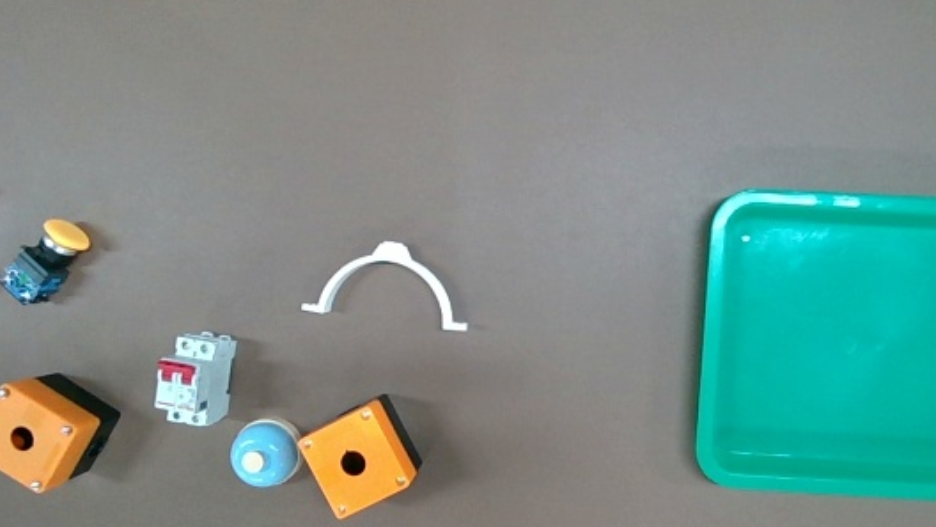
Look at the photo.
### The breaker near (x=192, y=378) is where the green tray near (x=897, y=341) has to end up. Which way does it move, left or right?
left

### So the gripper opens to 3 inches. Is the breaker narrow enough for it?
yes

